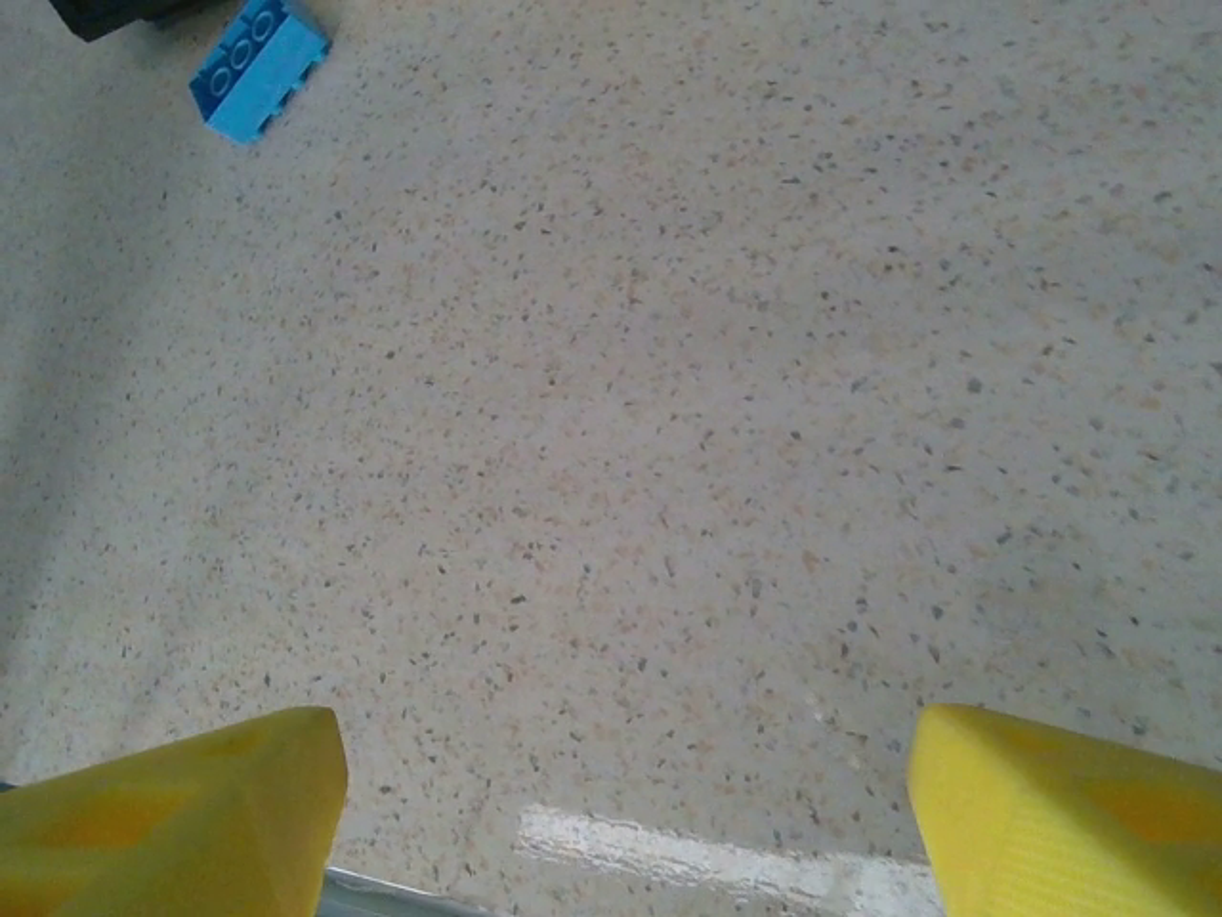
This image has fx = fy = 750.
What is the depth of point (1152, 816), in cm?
7.0
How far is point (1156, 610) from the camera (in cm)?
16.4
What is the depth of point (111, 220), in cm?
40.2
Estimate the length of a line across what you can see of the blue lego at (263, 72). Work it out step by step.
Real size: about 4.1 cm
Opposite edges: (222, 39), (290, 94)
Apparent size = sqrt((290 - 222)^2 + (94 - 39)^2) = 87 px
